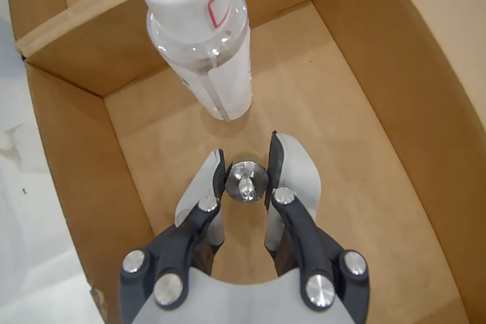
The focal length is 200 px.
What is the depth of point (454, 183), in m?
0.117
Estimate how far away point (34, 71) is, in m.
0.115
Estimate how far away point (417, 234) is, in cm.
14.9
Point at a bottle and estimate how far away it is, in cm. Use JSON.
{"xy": [200, 32], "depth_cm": 7.0}
